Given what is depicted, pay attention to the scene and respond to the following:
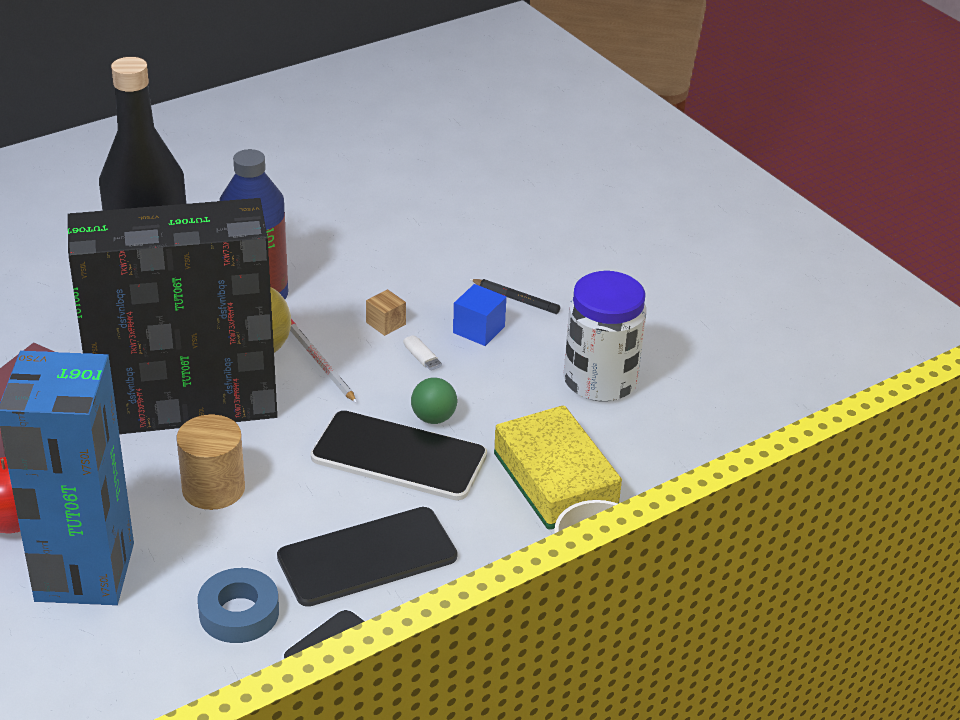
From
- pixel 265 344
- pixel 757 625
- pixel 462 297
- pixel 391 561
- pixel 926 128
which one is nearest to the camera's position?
pixel 757 625

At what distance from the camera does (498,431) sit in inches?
58.60

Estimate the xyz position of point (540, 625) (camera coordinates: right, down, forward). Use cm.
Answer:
(3.2, 13.8, 86.9)

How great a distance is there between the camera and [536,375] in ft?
5.260

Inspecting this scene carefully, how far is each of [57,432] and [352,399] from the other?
37.5 centimetres

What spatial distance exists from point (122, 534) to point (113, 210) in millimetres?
282

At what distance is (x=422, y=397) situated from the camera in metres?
1.517

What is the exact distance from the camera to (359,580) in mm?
1376

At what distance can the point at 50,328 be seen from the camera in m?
1.633

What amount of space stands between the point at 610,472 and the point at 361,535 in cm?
22.2

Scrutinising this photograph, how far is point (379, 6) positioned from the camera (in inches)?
81.79

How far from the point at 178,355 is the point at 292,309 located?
218 millimetres

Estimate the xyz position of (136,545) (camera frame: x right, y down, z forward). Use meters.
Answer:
(-0.290, 0.157, 1.410)

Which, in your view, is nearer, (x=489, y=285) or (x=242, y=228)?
(x=242, y=228)

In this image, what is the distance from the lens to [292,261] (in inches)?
68.26

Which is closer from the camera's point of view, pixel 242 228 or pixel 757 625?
pixel 757 625

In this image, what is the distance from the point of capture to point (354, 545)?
4.617 ft
